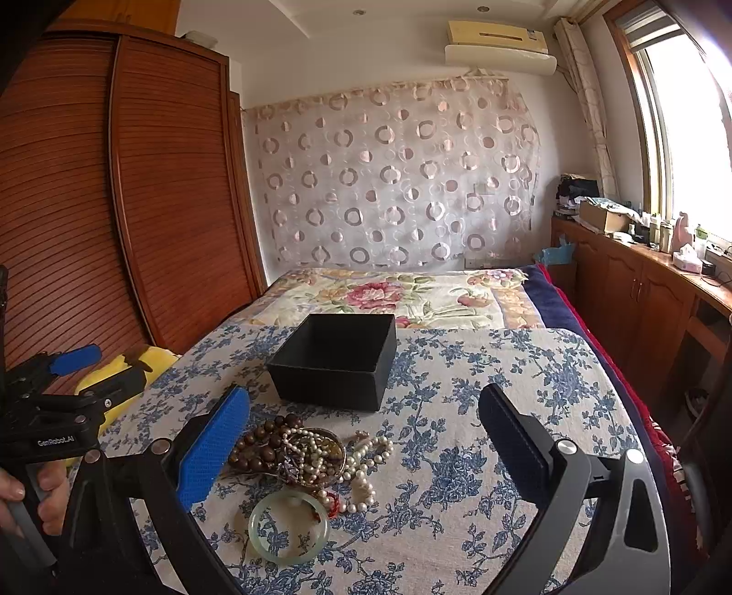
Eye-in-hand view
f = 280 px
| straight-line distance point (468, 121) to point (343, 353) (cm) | 207.9 |
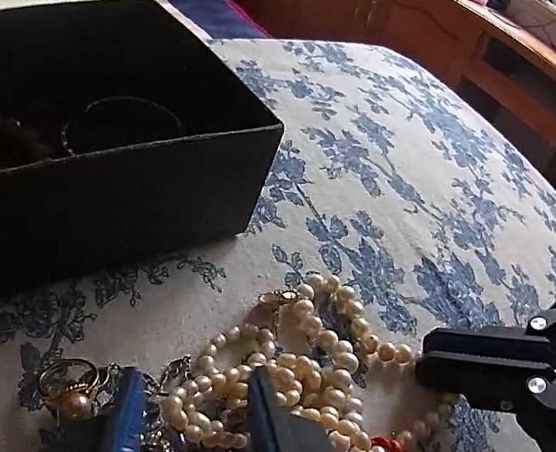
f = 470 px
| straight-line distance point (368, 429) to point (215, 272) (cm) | 8.4 |
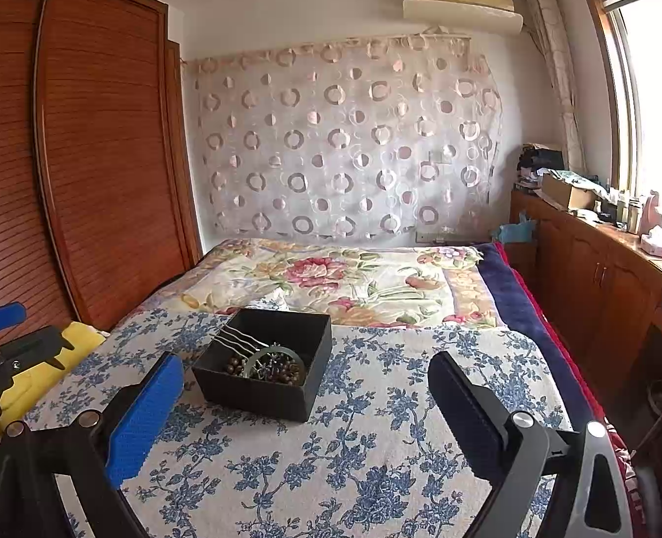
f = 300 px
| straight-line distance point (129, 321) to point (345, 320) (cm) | 64.2 |
